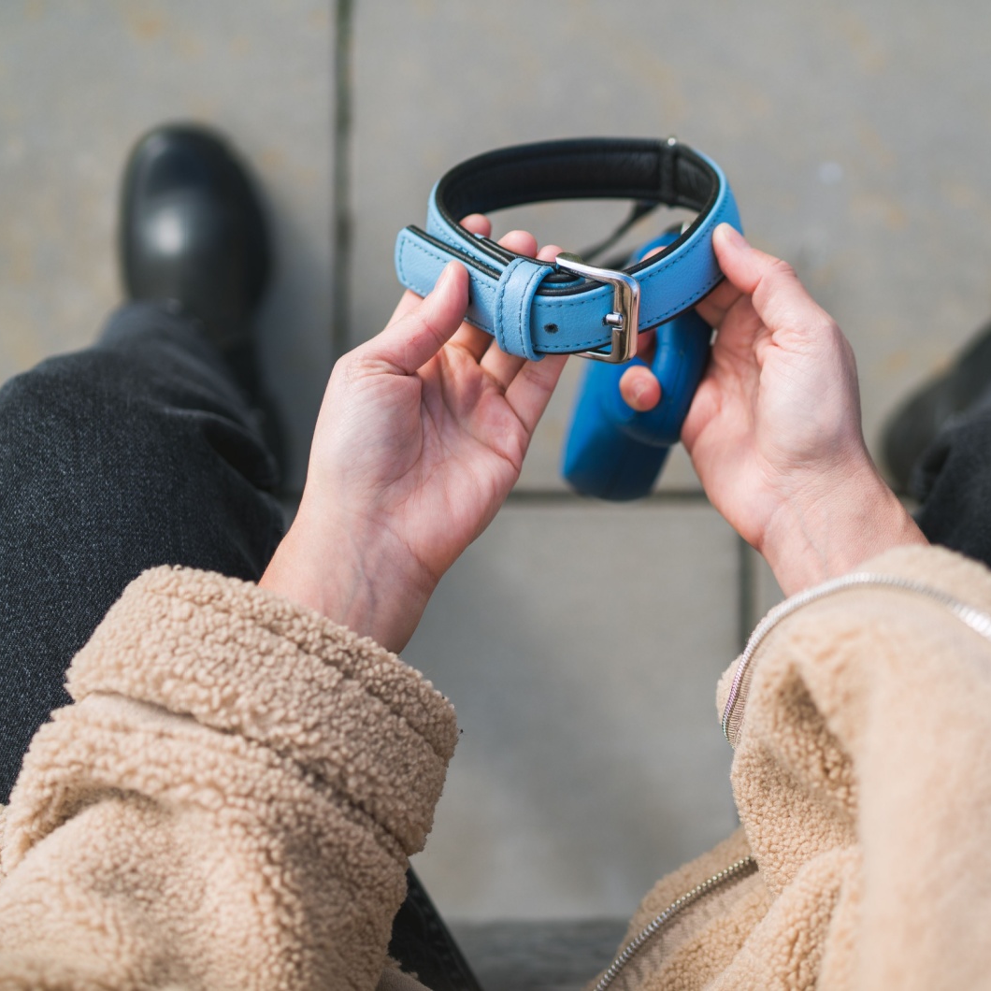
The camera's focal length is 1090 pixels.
the metal buckle estimated length: 5 cm
object width the metal buckle: 3 cm
